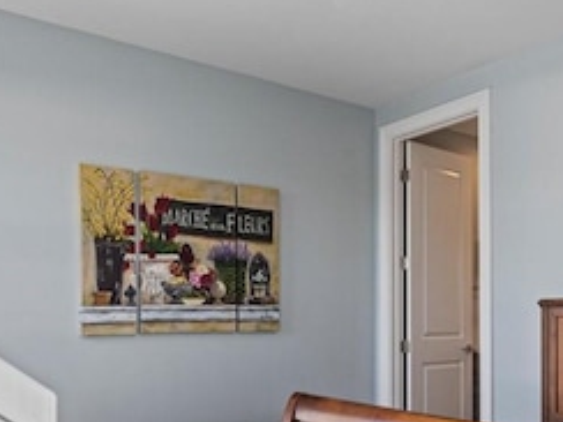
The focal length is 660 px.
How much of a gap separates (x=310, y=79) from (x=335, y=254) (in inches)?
43.0

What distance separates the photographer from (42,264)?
3.25m

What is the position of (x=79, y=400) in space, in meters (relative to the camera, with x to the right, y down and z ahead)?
(-1.00, 0.95, 3.23)

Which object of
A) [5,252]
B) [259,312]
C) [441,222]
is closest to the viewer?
[5,252]

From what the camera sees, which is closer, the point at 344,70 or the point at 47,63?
the point at 47,63

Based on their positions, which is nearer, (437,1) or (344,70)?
(437,1)

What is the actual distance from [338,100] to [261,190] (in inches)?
36.4

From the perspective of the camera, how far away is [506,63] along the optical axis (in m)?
3.84

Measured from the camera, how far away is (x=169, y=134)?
12.3 ft

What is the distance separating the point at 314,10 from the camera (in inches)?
130

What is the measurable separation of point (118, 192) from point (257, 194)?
2.79ft

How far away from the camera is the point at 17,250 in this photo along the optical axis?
3.19m

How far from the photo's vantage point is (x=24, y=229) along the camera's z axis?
10.6 ft

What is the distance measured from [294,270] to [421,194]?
1.11 m

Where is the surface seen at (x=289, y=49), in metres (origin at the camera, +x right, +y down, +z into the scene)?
(0.05, -0.84, 3.76)

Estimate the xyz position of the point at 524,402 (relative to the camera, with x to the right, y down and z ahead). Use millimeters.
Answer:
(1315, 1035, 3426)

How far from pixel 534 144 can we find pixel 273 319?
176cm

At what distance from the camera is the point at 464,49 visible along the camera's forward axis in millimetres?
3755

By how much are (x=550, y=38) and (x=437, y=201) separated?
141 cm

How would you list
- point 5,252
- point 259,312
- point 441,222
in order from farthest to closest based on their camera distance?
point 441,222
point 259,312
point 5,252

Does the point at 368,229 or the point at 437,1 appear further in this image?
the point at 368,229

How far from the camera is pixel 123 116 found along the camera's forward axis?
11.9ft

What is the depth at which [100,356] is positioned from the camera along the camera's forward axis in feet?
11.0
